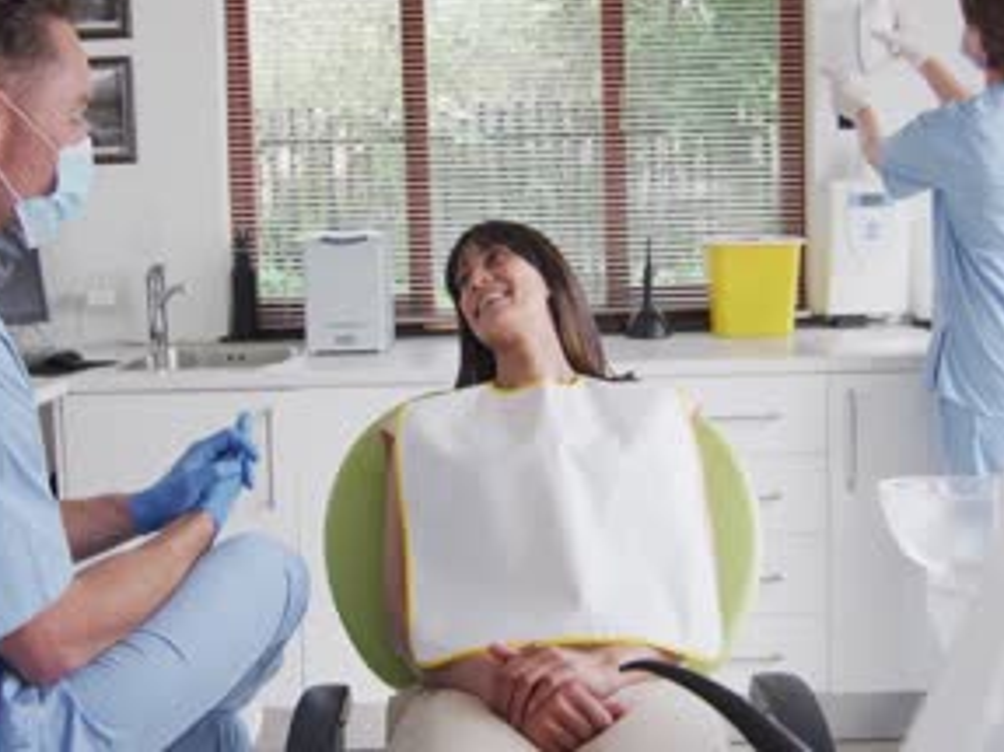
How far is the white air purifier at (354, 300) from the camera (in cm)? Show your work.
Edge pixels: (349, 230), (349, 353)
Physical size ~ 31.0 cm
Size in pixels = 353 - 230 = 123 px
Focal length ~ 1280 px
Depth = focal length * physical size / size in pixels = 1280 * 31.0 / 123 = 322.6 cm
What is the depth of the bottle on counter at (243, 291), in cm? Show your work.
Edge pixels: (245, 228), (245, 341)
Physical size ~ 31.2 cm
Size in pixels = 341 - 228 = 113 px
Depth = focal length * physical size / size in pixels = 1280 * 31.2 / 113 = 353.4 cm
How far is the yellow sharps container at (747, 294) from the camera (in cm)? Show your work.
Edge pixels: (754, 237), (754, 339)
Physical size ~ 26.3 cm
Size in pixels = 339 - 237 = 102 px
Depth = focal length * physical size / size in pixels = 1280 * 26.3 / 102 = 330.0 cm
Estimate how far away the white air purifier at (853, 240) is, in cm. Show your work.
Edge pixels: (859, 177), (859, 315)
Physical size ~ 37.0 cm
Size in pixels = 315 - 177 = 138 px
Depth = focal length * physical size / size in pixels = 1280 * 37.0 / 138 = 343.2 cm
